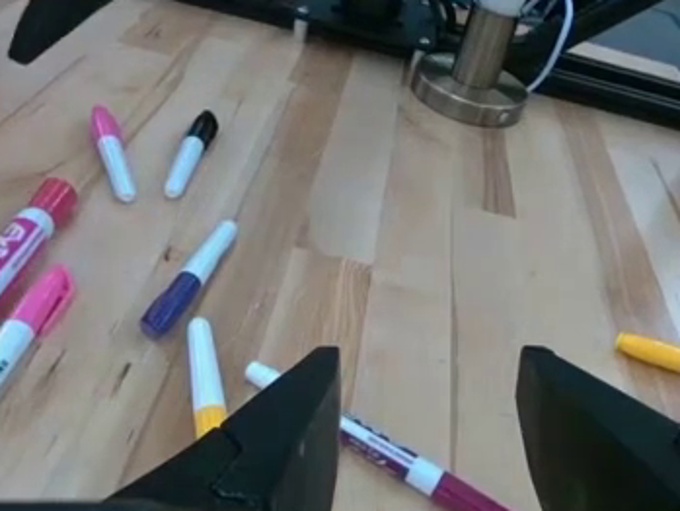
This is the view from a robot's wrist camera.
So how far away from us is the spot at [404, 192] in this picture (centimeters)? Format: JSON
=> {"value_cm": 40.2}
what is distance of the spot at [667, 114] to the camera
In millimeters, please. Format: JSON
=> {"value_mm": 570}
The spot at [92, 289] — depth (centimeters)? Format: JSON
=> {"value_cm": 29.1}
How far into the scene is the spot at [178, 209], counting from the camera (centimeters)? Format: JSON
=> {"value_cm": 34.7}
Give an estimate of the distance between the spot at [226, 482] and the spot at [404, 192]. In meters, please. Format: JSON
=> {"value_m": 0.349}
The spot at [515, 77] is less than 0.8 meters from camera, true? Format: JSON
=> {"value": true}
